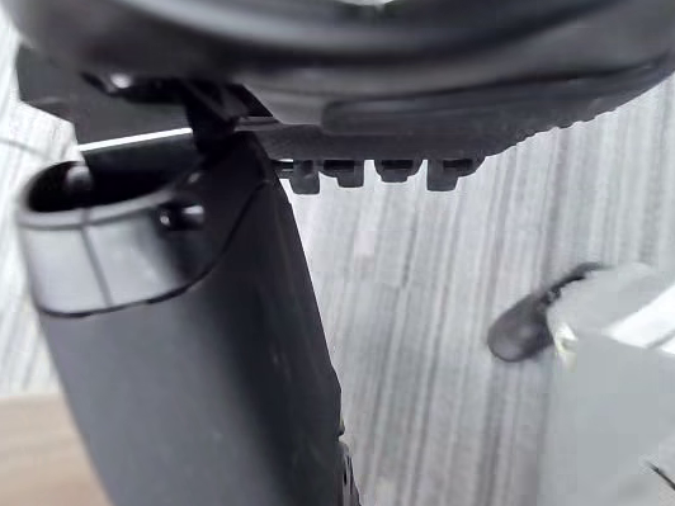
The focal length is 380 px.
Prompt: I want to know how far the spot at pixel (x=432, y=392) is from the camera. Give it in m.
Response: It's roughly 0.599 metres from the lens.

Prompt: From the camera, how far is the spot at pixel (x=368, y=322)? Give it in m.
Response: Looks like 0.658 metres.

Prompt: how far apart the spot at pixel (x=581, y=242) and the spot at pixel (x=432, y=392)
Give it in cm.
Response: Roughly 31.5 centimetres in a straight line.

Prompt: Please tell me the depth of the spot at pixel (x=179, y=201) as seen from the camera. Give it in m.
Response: The depth is 0.048 metres.

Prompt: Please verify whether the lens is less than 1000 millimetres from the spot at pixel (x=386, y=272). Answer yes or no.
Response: Yes

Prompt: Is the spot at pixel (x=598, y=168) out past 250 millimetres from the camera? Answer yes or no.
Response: Yes

